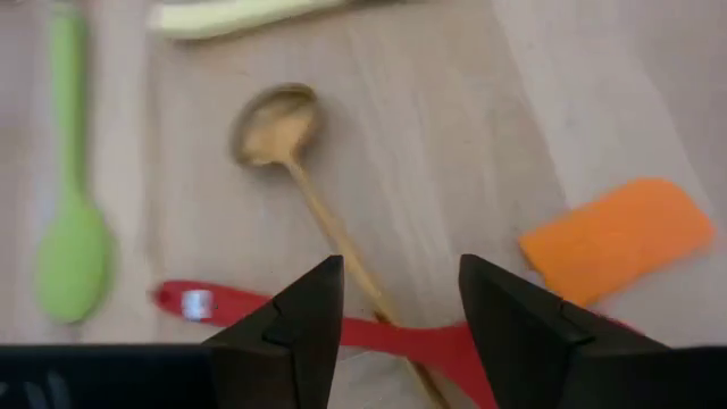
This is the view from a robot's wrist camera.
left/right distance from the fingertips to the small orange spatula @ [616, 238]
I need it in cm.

8.3 cm to the right, roughly.

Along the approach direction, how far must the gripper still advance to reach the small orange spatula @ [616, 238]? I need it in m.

Still 0.028 m.

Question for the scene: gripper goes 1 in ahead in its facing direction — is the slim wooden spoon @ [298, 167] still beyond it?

Yep

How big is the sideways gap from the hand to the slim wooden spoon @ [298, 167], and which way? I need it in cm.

4.1 cm to the left to line up with the slim wooden spoon @ [298, 167].

